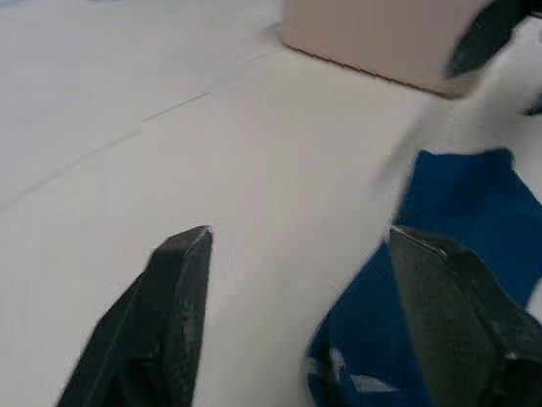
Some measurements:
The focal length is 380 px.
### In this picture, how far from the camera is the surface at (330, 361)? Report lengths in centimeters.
17.2cm

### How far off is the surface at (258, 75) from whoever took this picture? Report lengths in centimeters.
41.7cm

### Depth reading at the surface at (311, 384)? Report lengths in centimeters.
16.6cm

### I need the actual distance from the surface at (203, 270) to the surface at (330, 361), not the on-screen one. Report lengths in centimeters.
11.0cm

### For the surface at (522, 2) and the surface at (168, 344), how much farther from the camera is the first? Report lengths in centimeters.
15.6cm

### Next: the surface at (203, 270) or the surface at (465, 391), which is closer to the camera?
the surface at (465, 391)

